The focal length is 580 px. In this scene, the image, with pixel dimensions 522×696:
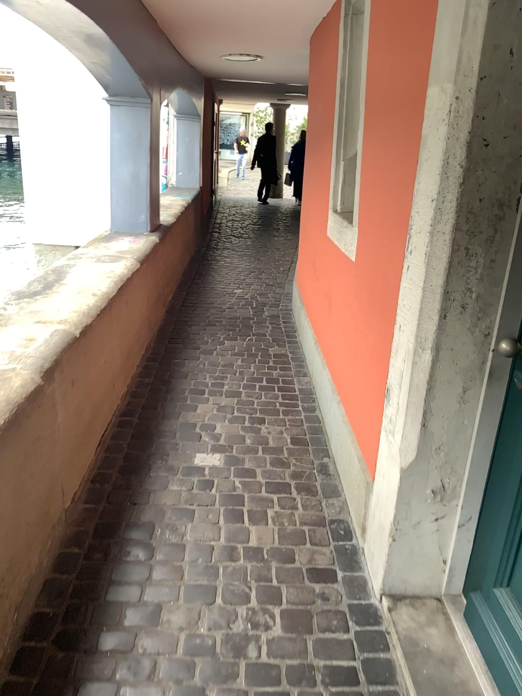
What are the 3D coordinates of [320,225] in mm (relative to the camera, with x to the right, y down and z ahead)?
(368, -693, 3500)

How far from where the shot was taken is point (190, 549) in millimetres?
1940

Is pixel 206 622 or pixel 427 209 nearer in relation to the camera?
pixel 427 209

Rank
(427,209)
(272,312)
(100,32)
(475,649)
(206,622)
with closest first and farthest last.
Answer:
1. (427,209)
2. (475,649)
3. (206,622)
4. (100,32)
5. (272,312)

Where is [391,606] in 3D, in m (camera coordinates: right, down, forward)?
(0.39, 0.79, 1.71)

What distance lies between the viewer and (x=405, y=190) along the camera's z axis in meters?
1.74

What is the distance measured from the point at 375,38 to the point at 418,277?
3.03 feet

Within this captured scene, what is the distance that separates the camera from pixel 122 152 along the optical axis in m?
3.88

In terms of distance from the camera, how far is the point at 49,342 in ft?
6.45

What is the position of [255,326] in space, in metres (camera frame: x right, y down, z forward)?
(-0.03, -0.10, 4.19)

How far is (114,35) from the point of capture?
2713 mm

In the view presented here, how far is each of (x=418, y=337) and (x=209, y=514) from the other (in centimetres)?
106

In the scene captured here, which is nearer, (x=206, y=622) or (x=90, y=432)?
(x=206, y=622)

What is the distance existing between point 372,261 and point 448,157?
0.73m

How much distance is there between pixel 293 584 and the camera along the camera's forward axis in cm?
181

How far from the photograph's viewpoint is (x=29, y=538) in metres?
1.60

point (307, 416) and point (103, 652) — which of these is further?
point (307, 416)

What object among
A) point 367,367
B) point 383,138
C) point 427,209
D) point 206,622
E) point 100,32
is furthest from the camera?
point 100,32

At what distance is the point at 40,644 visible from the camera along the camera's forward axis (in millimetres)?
1573

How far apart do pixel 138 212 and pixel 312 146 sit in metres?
1.27

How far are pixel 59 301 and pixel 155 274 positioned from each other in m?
1.43

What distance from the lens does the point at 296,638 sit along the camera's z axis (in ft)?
5.32

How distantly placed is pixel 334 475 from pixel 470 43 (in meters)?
1.57
